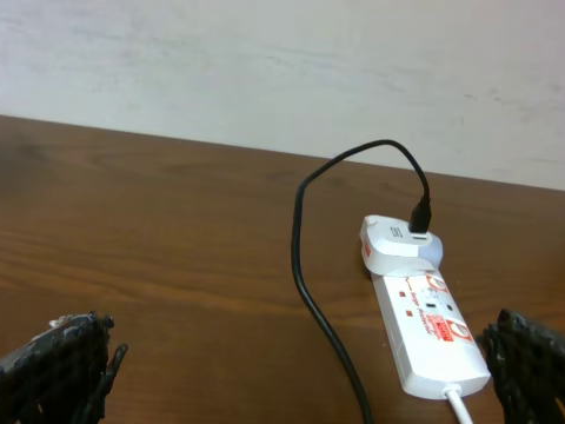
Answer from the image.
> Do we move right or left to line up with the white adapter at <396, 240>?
right
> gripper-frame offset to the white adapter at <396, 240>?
right by 9.2 cm, down by 9.4 cm, forward by 22.6 cm
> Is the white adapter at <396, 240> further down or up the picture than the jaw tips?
up
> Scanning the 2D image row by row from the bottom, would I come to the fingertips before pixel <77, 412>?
no
